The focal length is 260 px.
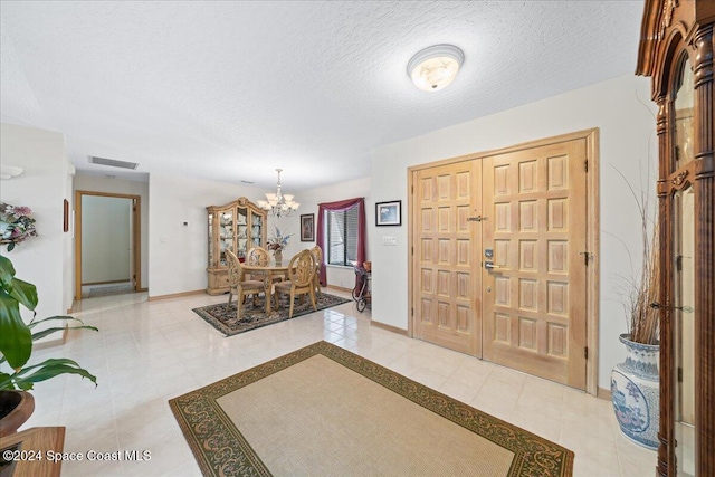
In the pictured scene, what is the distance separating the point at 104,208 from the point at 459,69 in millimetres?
8629

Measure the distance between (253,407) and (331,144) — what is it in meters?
2.85

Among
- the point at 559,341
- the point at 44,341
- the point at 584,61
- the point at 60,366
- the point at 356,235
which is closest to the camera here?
the point at 60,366

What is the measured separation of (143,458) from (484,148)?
3.36 metres

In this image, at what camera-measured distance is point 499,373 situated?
2.28 meters

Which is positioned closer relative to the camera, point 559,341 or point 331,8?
point 331,8

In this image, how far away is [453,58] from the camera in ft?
5.34

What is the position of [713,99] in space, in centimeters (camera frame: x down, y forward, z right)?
(-36, 66, 91)

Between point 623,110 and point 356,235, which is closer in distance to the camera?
point 623,110

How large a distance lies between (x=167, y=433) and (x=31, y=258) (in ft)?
9.00

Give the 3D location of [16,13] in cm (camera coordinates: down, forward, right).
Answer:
(-115, 132, -175)

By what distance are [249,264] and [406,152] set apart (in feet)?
10.9

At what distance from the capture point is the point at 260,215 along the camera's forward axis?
19.8 ft

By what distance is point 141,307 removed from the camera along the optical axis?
171 inches

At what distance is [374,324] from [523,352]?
5.54ft

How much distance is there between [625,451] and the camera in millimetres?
1466

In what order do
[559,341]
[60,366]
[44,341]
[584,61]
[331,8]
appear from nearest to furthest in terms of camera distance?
[60,366], [331,8], [584,61], [559,341], [44,341]

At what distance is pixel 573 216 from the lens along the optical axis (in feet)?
6.73

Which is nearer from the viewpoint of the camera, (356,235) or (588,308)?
(588,308)

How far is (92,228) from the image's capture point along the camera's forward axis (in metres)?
6.40

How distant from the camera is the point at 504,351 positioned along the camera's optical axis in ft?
7.83

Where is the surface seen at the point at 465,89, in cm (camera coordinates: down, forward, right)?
(-118, 204, 85)

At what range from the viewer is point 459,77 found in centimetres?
189
